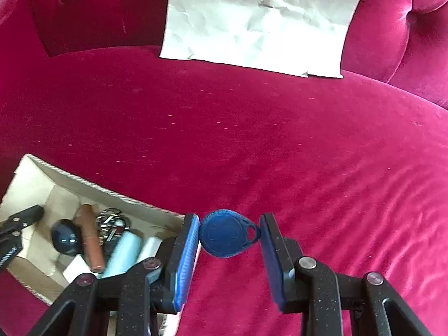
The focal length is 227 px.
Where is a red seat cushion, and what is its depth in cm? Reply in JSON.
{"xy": [346, 163], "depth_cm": 26.2}
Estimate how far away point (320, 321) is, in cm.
4.7
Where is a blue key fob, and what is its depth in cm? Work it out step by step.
Pixel: (227, 232)
Opposite edges: (203, 248), (247, 218)
Size in pixels = √((247 - 203)² + (248 - 218)²) = 53 px
Actual size ≈ 2.8 cm
Depth = focal length · actual size / size in pixels = 227 · 2.8 / 53 = 12.0 cm
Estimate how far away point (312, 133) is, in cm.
28.2
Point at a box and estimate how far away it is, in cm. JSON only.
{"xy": [44, 186], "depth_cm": 21.1}
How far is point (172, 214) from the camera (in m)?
0.162
